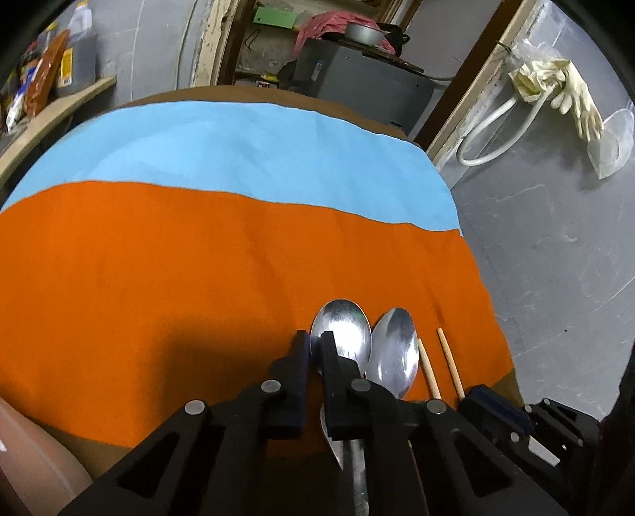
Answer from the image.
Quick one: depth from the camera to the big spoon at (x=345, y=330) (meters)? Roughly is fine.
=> 0.12
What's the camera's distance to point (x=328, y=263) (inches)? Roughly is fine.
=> 6
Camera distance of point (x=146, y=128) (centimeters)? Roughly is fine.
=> 15
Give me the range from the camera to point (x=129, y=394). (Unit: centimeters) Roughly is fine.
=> 8
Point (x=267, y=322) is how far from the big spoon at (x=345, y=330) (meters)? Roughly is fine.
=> 0.04
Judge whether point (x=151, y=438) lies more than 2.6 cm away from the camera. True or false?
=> true
